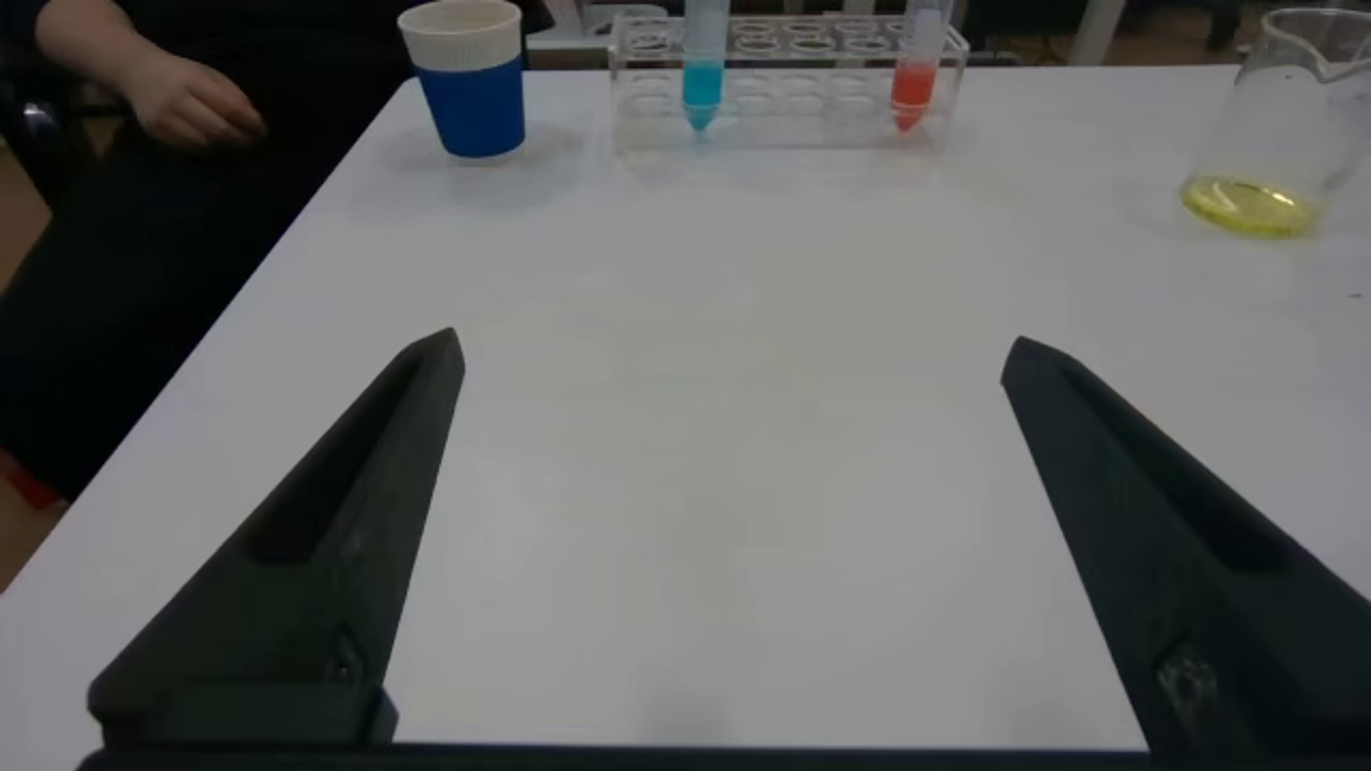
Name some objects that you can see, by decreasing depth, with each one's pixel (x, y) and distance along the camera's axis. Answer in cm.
1. clear test tube rack: [819, 80]; 57.5 cm
2. tube with blue liquid: [714, 61]; 46.1 cm
3. tube with red liquid: [922, 43]; 45.6 cm
4. blue and white cup: [465, 54]; 42.6 cm
5. glass beaker: [1294, 125]; 37.1 cm

